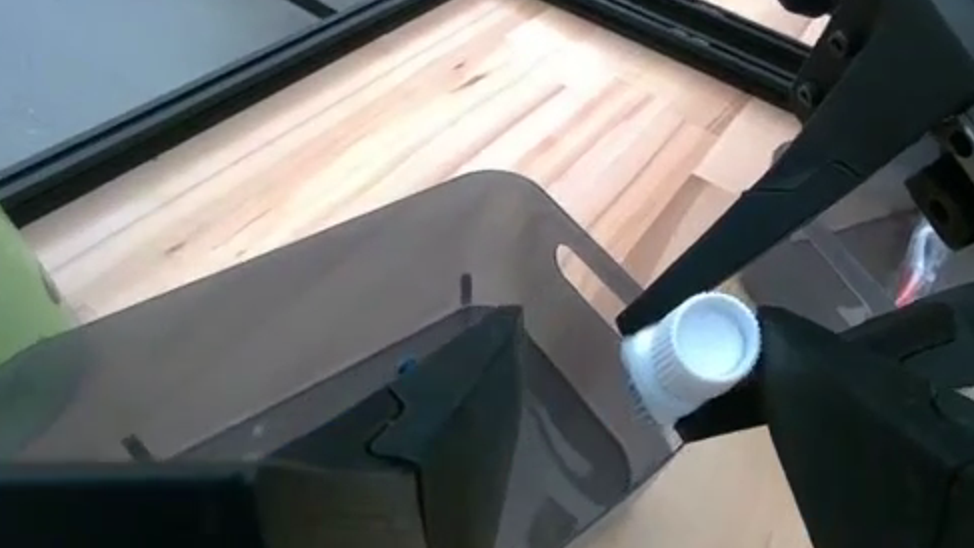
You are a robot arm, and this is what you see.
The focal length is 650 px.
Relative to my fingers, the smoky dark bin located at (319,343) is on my left.
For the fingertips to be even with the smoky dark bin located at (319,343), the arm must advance 14 cm.
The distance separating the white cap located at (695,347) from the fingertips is 1 cm.
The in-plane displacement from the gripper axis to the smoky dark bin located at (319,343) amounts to 12 cm to the left and 8 cm down.
